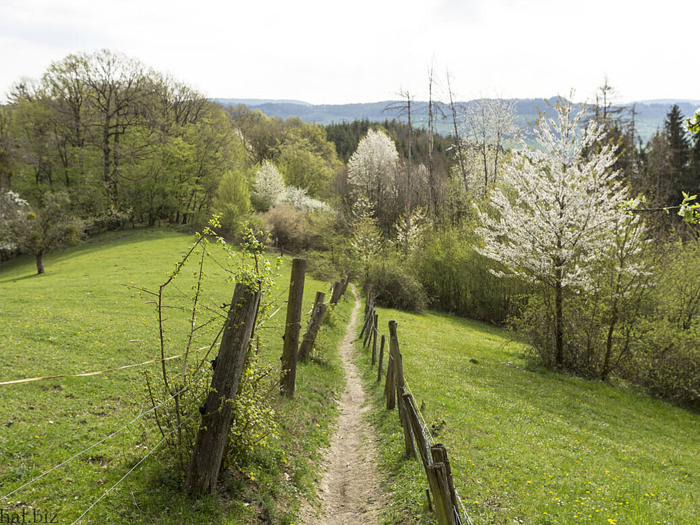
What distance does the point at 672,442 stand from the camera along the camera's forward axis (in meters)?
12.8

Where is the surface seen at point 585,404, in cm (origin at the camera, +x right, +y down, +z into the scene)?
(722, 439, 1483)

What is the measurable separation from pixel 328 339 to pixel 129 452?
41.8 feet

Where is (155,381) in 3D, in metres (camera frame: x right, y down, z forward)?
(-2.57, 1.57, 6.04)

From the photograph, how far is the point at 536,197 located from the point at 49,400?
60.9 ft

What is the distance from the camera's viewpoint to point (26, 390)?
8.06 meters

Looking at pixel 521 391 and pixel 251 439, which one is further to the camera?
pixel 521 391

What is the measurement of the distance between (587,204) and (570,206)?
1.98 ft

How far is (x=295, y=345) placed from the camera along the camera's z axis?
10.3 m

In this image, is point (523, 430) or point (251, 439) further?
point (523, 430)

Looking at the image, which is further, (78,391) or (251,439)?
(78,391)

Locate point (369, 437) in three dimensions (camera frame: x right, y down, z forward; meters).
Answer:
(0.40, 3.76, 10.08)

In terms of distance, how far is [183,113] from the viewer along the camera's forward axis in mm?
58567

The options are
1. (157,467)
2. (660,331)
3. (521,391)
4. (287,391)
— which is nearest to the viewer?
(157,467)

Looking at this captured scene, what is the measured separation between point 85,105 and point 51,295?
1537 inches

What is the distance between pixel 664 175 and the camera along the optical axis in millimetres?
54145

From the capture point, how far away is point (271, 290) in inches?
244

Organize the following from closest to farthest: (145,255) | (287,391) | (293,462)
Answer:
(293,462) < (287,391) < (145,255)

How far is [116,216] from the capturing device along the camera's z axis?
48.4 m

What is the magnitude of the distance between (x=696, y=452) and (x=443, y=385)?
6442 mm

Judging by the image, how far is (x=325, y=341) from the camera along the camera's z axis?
58.5 ft

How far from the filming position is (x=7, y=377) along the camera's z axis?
8525mm

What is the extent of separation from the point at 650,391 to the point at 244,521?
61.2 feet
